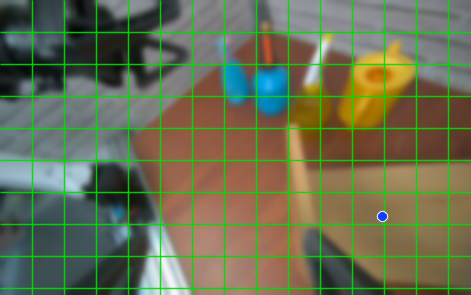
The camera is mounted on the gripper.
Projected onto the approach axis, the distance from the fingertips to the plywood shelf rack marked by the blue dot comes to 11.9 centimeters.
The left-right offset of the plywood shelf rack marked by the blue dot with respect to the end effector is 23.5 centimeters right.
